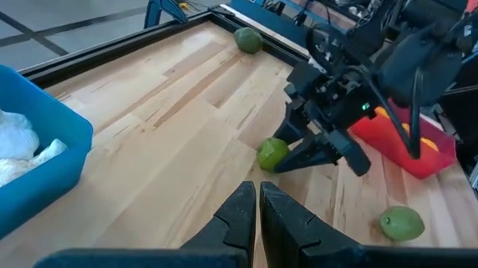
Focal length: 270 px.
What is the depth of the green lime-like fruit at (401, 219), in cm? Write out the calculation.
Physical size ≈ 4.6 cm
Opposite edges: (401, 206), (401, 240)
Apparent size = 240 - 206 = 34 px
Depth = focal length · physical size / apparent size = 270 · 4.6 / 34 = 36.5 cm
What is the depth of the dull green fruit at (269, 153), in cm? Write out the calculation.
Physical size ≈ 4.6 cm
Opposite edges: (260, 165), (281, 140)
Apparent size = √((281 - 260)² + (165 - 140)²) = 33 px
Depth = focal length · physical size / apparent size = 270 · 4.6 / 33 = 37.6 cm
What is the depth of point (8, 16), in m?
1.836
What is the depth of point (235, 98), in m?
0.484
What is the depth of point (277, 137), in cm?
39.2
